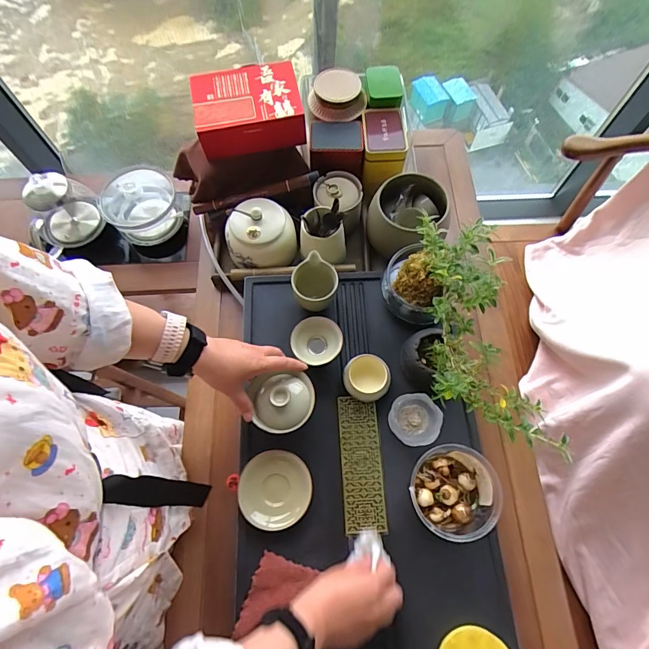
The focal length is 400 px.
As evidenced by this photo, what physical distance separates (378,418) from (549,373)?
1.845 feet

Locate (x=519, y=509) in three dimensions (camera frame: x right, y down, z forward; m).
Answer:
(0.305, 0.289, 0.626)

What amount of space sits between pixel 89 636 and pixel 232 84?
758 mm

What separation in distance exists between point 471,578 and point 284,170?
74.4 cm

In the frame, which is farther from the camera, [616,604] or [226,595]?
[616,604]

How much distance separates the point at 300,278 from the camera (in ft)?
2.150

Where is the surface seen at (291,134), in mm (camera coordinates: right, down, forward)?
(-59, -340, 718)

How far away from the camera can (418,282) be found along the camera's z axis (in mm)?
615

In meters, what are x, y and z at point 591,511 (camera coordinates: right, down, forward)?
(0.534, 0.375, 0.801)

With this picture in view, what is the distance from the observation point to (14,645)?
0.212m

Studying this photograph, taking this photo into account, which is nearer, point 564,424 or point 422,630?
point 422,630

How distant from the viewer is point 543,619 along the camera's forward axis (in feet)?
1.918

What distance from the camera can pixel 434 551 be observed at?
0.538m

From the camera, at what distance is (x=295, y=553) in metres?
0.564

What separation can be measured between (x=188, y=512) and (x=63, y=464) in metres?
0.315

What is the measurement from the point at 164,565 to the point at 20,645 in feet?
0.891

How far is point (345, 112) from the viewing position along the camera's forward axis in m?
0.783

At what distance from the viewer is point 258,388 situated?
23.67 inches

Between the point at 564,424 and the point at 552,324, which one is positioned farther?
the point at 552,324

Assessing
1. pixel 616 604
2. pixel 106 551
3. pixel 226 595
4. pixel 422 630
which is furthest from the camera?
pixel 616 604

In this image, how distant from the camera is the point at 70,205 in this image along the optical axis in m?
0.898

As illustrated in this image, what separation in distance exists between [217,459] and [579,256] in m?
1.014

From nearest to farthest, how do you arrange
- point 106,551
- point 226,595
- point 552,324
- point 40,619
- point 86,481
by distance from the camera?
point 40,619 < point 86,481 < point 106,551 < point 226,595 < point 552,324
